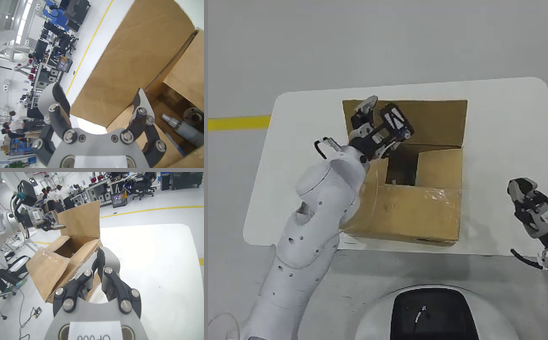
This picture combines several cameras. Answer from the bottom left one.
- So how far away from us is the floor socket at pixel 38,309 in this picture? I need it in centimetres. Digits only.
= 103.3
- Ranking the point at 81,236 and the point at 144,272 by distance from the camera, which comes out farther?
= point at 81,236
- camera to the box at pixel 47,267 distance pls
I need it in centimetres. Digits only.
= 25.8
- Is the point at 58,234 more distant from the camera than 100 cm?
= Yes
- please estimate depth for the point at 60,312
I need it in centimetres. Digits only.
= 5.4
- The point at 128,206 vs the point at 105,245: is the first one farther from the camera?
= Yes
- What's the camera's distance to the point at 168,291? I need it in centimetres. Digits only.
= 22.1
